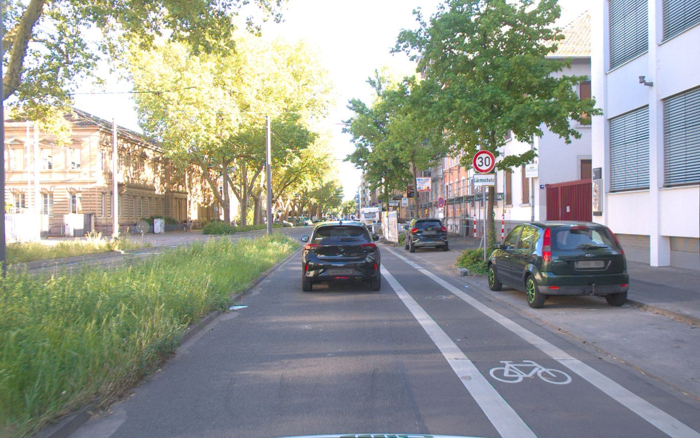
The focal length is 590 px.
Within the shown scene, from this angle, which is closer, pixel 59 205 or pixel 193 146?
pixel 59 205

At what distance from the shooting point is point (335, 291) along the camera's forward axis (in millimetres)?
12553

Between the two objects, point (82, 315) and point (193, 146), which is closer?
point (82, 315)

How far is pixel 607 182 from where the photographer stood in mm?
19109

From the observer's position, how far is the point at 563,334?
318 inches

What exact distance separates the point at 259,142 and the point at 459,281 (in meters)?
52.5

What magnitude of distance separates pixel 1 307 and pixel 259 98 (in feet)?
202

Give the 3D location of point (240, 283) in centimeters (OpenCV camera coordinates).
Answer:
(-237, 133, 1212)

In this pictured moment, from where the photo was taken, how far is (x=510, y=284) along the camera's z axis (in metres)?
12.3

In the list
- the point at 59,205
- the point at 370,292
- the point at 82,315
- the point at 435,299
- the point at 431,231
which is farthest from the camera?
the point at 59,205

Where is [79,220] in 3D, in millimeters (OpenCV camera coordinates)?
(-25541, 413, 54471)

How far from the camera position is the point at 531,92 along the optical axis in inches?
670

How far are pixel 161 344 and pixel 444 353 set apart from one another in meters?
3.09

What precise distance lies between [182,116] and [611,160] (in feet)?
150

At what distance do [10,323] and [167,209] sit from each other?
78029 millimetres

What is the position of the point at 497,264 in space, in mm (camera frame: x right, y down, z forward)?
(2973, 985, 12319)

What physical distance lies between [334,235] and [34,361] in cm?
801

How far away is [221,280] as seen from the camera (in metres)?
10.9

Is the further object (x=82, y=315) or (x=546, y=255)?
(x=546, y=255)

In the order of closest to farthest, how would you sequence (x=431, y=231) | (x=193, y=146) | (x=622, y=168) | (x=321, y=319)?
(x=321, y=319), (x=622, y=168), (x=431, y=231), (x=193, y=146)

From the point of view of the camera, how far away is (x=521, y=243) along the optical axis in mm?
11405

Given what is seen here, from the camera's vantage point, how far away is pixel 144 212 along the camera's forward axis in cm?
7192

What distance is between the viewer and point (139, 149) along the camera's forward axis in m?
70.0
